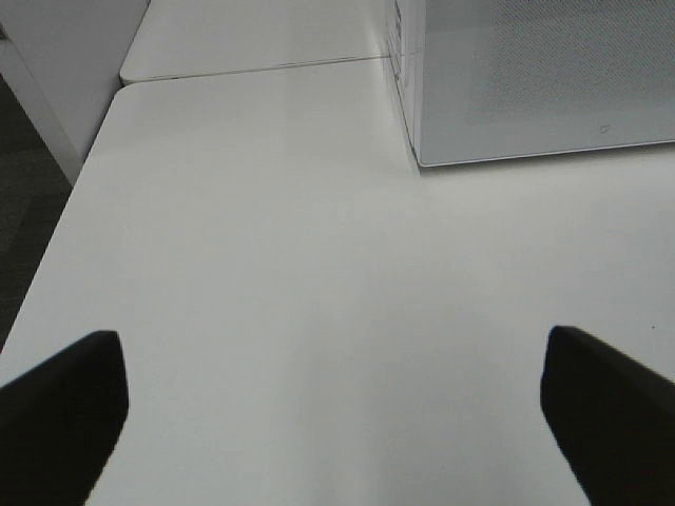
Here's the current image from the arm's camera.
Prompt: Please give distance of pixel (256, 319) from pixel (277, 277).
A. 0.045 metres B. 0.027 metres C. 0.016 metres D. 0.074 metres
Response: A.

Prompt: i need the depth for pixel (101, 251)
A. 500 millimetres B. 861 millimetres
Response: A.

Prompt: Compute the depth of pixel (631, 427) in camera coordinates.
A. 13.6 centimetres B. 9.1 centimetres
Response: B.

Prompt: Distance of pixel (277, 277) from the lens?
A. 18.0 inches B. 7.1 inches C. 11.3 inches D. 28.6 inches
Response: A.

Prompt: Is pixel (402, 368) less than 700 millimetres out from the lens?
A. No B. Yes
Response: B.

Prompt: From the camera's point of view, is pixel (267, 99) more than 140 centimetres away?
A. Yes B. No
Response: B.

